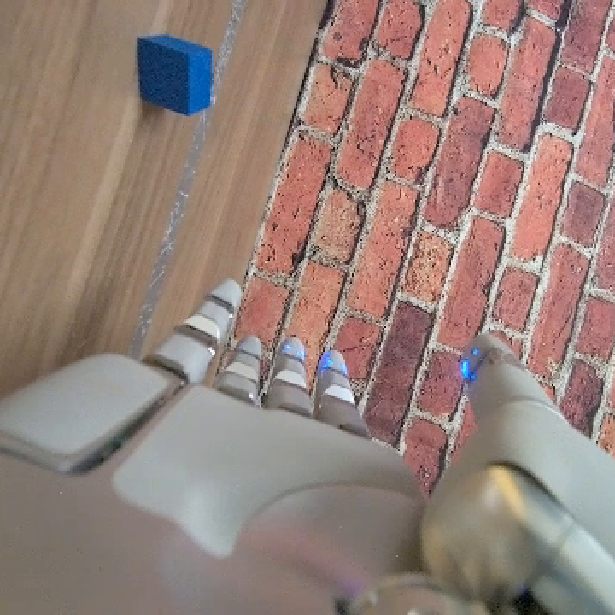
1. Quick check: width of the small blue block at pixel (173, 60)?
3 centimeters
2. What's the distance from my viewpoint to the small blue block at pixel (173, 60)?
18 centimeters
